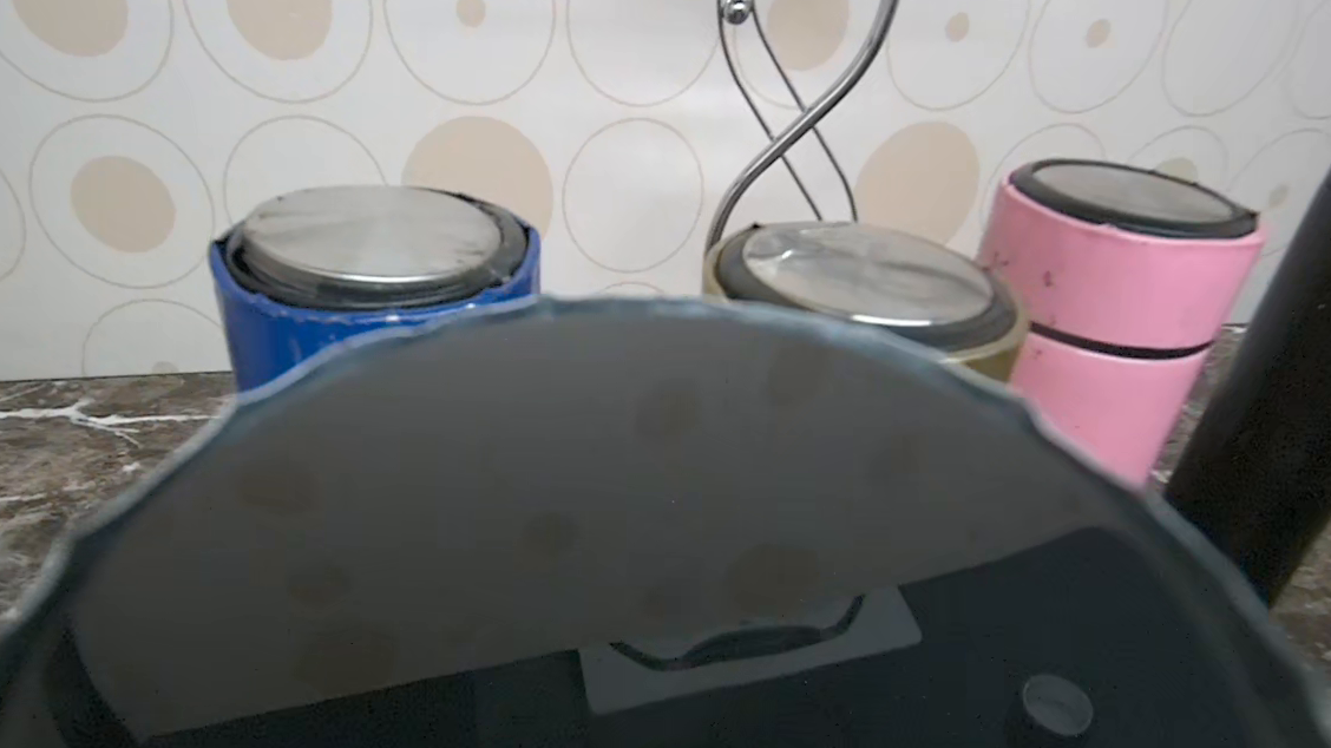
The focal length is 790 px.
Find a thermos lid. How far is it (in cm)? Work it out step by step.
Location: (339, 245)
Edge pixels: (227, 247), (525, 247)
Apparent size = 525 - 227 = 298 px
True size: about 5.6 cm
Depth = focal length * true size / apparent size = 790 * 5.6 / 298 = 14.8 cm
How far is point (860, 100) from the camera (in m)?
0.57
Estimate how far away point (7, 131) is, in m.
0.47
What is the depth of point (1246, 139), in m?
0.64
